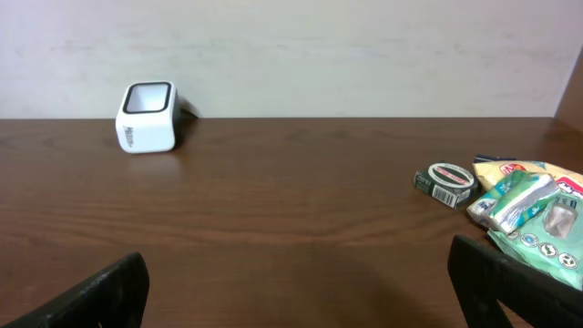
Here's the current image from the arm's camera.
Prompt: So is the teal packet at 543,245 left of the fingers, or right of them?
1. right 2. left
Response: 1

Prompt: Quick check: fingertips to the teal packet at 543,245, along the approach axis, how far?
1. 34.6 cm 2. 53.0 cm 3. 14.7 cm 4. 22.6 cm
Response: 3

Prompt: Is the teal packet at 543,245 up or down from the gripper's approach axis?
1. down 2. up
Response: 1

